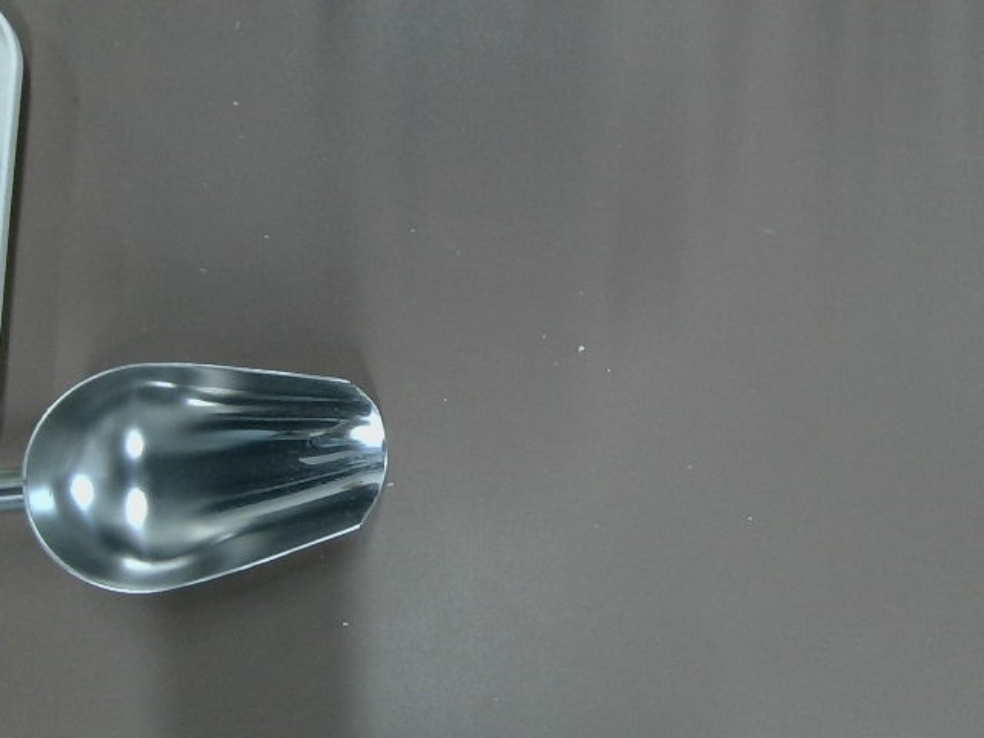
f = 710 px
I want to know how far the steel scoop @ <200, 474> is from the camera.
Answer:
12.6 inches
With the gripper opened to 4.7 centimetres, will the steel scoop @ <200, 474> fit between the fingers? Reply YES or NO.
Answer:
NO
